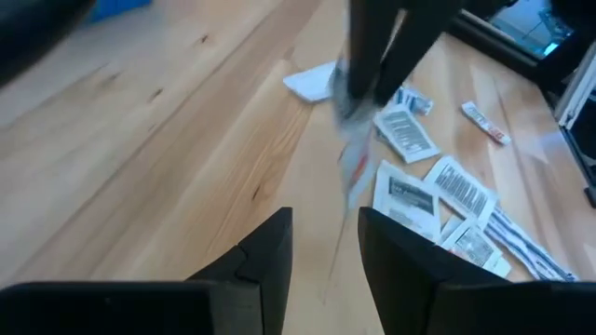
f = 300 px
Q1. Measure the sideways offset of the small white packet at pixel [472, 113] from the jaws.
A1. right by 18.5 cm

Q2. Determine the left-right offset of the white printed packet at pixel [406, 200] from the fingertips.
A2. right by 6.5 cm

Q3. Along the gripper's forward direction, how far do the fingertips have left to the small white packet at pixel [472, 113]?
A3. 24.7 cm

Q4. how far do the fingers have to go forward to get to the white printed packet at pixel [406, 200]
A4. 9.9 cm

